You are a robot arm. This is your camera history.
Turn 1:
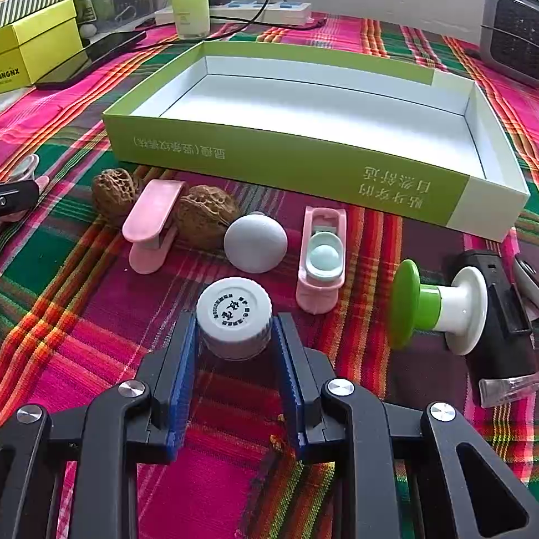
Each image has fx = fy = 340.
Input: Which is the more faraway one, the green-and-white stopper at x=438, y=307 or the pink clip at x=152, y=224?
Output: It would be the pink clip.
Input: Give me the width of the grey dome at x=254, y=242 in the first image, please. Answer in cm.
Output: That'd be about 2.5 cm.
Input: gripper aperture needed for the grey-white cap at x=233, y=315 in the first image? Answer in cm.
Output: 2.6 cm
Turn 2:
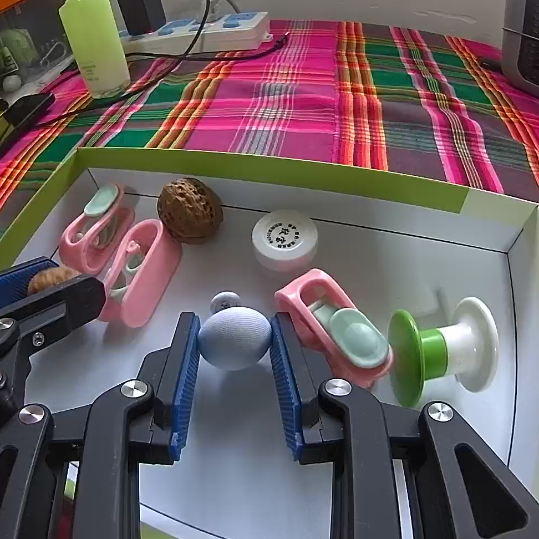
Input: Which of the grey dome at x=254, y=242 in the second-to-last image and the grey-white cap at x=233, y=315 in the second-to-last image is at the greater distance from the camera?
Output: The grey dome.
